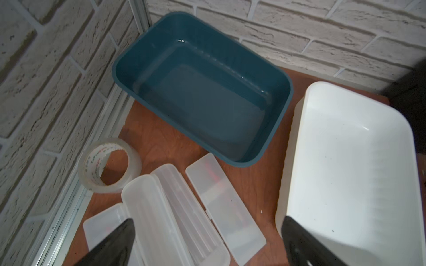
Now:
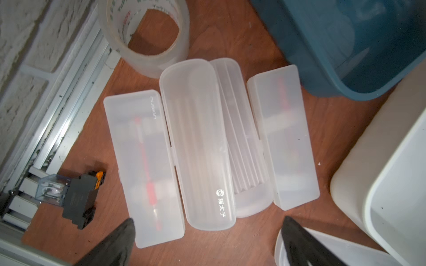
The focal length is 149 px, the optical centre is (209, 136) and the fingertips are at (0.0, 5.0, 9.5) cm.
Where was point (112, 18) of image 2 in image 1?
[86, 170]
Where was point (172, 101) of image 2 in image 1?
[133, 206]
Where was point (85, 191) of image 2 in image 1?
out of view
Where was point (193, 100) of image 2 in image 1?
[147, 200]
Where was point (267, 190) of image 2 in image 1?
[223, 251]
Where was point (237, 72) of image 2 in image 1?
[174, 169]
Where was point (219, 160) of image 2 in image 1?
[172, 240]
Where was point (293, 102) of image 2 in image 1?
[219, 175]
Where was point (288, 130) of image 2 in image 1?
[222, 196]
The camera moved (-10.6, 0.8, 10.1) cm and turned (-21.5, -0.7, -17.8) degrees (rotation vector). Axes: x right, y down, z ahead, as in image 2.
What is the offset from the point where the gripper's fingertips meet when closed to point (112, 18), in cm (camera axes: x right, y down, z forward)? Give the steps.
Same point in image 1: (86, 170)
Lens distortion: small, but non-square pixels can throw off triangulation
Depth ≈ 16.8 cm
Right of the camera ≈ -11.0 cm
Down from the camera ≈ -12.6 cm
From the fingertips = (right, down, depth) - fingertips = (-11.0, -12.6, 16.8) - (0.0, 5.0, 9.5) = (-11.0, -17.6, 7.3) cm
Between the fingers? no
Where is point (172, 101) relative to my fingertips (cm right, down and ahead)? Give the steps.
Same point in image 1: (133, 206)
Lens distortion: small
With the camera's turn undone = (133, 206) rotated by (21.5, 0.7, 17.8) degrees = (132, 123)
Disparity in x = 132 - 172 = -40 px
Pixels from centre = 132 - 209 = -77 px
Depth = (focal length · move right - pixels from centre · move ahead) / disparity = (149 · (-10.6) - (-77) · 10.1) / (-40) = (-1579.4 - (-777.7)) / (-40) = -801.7 / (-40) = 20.0 cm
Right of the camera ≈ -5.0 cm
Down from the camera ≈ -4.4 cm
From the fingertips = (right, down, depth) - fingertips = (-5.0, -4.4, 20.0) - (0.0, 5.0, 9.5) = (-5.0, -9.4, 10.5) cm
Between the fingers? no
